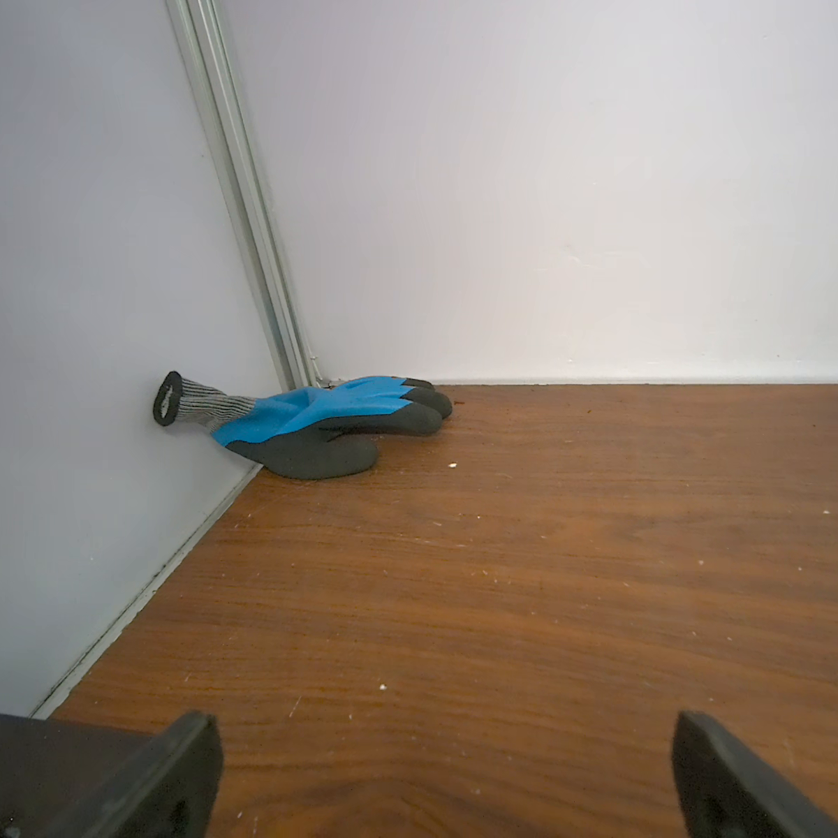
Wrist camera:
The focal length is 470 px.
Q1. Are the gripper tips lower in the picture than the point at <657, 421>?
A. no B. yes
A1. B. yes

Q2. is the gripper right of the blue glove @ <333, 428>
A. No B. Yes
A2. B. Yes

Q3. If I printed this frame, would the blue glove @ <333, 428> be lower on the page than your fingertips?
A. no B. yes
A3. A. no

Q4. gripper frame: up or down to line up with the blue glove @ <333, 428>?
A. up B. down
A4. B. down

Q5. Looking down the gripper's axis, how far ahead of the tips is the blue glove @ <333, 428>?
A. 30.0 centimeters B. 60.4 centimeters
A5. A. 30.0 centimeters

